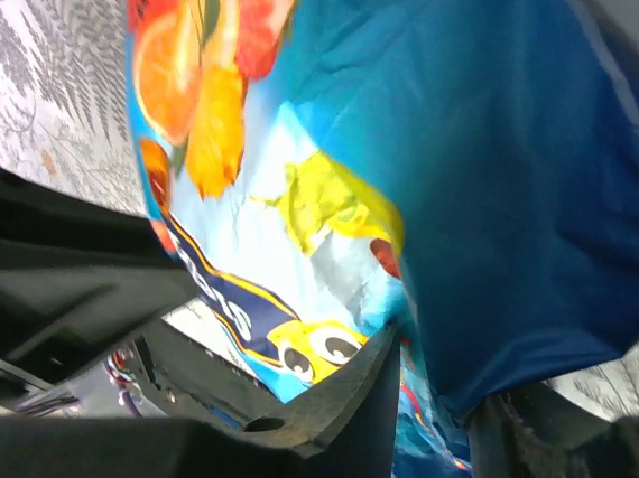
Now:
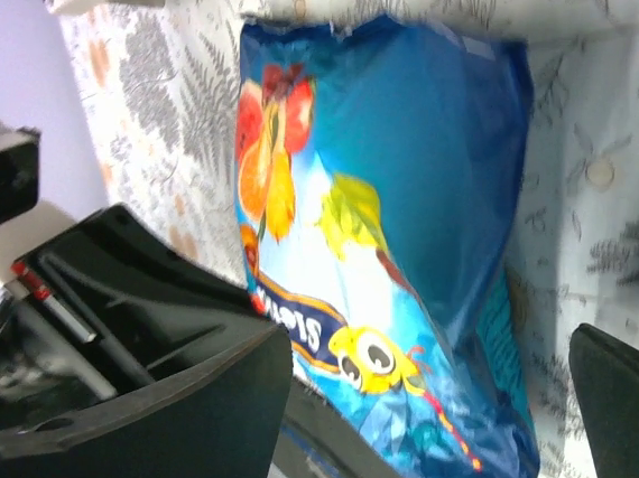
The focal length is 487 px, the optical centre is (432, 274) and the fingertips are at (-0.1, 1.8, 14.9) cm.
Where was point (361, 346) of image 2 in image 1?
[316, 338]
